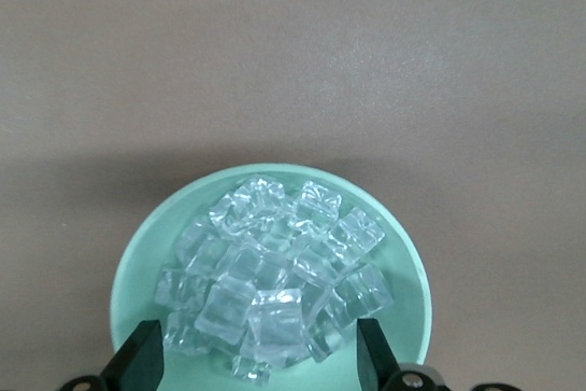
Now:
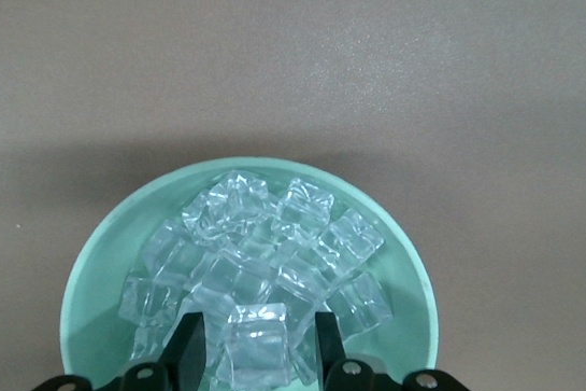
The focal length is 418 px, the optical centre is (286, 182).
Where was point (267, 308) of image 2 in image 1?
[285, 292]
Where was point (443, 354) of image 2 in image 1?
[437, 337]
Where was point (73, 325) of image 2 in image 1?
[121, 310]
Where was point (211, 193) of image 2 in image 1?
[235, 194]
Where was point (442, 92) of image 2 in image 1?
[436, 105]
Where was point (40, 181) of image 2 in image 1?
[83, 185]
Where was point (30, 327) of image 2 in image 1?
[73, 314]
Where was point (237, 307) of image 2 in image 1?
[258, 292]
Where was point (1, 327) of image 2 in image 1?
[48, 314]
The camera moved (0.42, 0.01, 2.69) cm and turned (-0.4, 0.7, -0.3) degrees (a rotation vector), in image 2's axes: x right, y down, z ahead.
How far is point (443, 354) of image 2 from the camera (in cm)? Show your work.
Match in image 1: (437, 337)
Lens distortion: small
With the camera's turn undone = (437, 337) rotated by (0.4, -0.7, 0.3) degrees = (430, 334)
Parallax in y = 334 − 354 = -20 px
Pixels from centre = 334 − 182 = 152 px
Depth = (focal length × move down − pixels from centre × move ahead) / parallax = (418 × 0.01 − 152 × 2.69) / (-20) = (4.18 − 408.88) / (-20) = -404.7 / (-20) = 20.2 cm
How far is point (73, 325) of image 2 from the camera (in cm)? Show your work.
Match in image 1: (121, 310)
Lens distortion: small
With the camera's turn undone = (121, 310) rotated by (0.4, -0.7, 0.3) degrees = (115, 307)
Parallax in x = 115 − 73 = 42 px
Pixels from centre = 115 − 286 = -171 px
Depth = (focal length × move right − pixels from centre × move ahead) / parallax = (418 × 0.42 − (-171) × 2.69) / 42 = (175.56 − (-459.99)) / 42 = 635.55 / 42 = 15.1 cm
